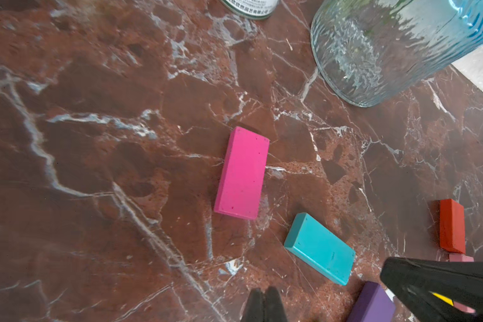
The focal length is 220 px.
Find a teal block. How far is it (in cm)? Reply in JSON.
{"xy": [312, 242], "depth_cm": 17.2}
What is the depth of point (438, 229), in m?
0.28
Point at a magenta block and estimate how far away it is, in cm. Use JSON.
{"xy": [239, 192], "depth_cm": 15.1}
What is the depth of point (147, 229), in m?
0.14
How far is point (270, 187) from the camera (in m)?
0.18
